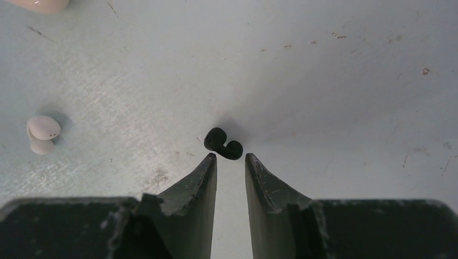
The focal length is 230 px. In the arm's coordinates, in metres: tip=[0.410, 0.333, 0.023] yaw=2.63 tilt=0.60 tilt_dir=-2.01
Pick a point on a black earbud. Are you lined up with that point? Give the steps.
Black earbud: pixel (231, 151)
Going straight down, the gripper lands at: (230, 153)
Gap right in the image ≈ 0.001 m
Gap up in the image ≈ 0.002 m
Image right, in the arm's axes = (cos(yaw), sin(yaw)) = (cos(2.63), sin(2.63)) = (-0.872, 0.490)
Image up, in the arm's axes = (-sin(yaw), cos(yaw)) = (-0.490, -0.872)
Move = gap right * image right + gap up * image up = 0.001 * (-0.872, 0.490) + 0.002 * (-0.490, -0.872) = (-0.002, -0.001) m
Target = tip + move = (0.410, 0.333) + (-0.002, -0.001) = (0.408, 0.332) m
Distance to move = sqrt((-0.002)^2 + (-0.001)^2) = 0.002 m
Lined up (within 0.02 m)? 0.002 < 0.02, so yes
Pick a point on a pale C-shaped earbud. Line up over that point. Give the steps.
Pale C-shaped earbud: pixel (43, 127)
Going straight down, the gripper lands at: (230, 153)
Gap right in the image ≈ -0.125 m
Gap up in the image ≈ 0.020 m
Image right, in the arm's axes = (cos(yaw), sin(yaw)) = (cos(2.63), sin(2.63)) = (-0.872, 0.490)
Image up, in the arm's axes = (-sin(yaw), cos(yaw)) = (-0.490, -0.872)
Move = gap right * image right + gap up * image up = -0.125 * (-0.872, 0.490) + 0.020 * (-0.490, -0.872) = (0.099, -0.079) m
Target = tip + move = (0.410, 0.333) + (0.099, -0.079) = (0.509, 0.254) m
Distance to move = sqrt(0.099^2 + (-0.079)^2) = 0.127 m
Lined up already (within 0.02 m)? 0.127 >= 0.02, so no
